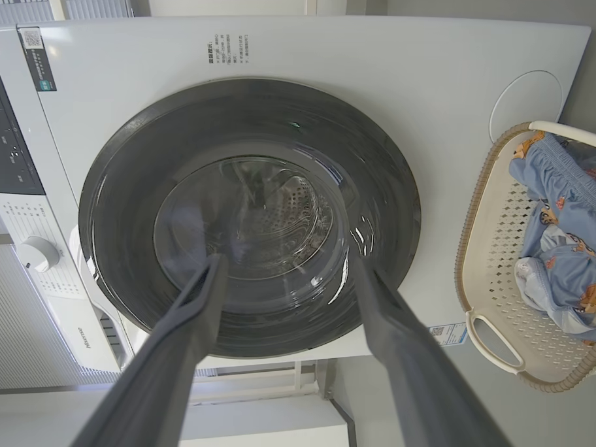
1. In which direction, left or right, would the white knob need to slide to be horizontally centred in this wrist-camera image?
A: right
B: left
A
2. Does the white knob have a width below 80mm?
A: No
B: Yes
B
